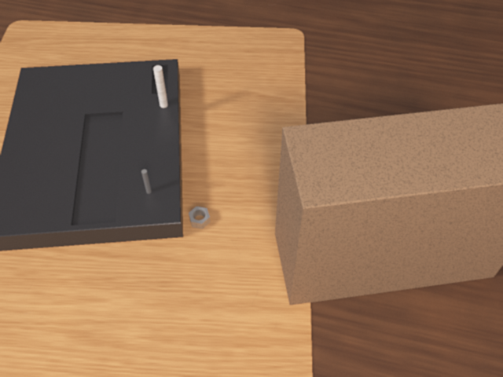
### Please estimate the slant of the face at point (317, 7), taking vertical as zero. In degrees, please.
90°

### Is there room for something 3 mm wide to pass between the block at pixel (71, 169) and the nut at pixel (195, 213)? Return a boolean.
true

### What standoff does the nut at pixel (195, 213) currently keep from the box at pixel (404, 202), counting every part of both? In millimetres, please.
56 mm

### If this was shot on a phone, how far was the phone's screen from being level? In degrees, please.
37°

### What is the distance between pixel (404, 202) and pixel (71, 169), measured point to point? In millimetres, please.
286 mm

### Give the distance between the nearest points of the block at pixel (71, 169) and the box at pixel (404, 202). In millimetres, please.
76 mm

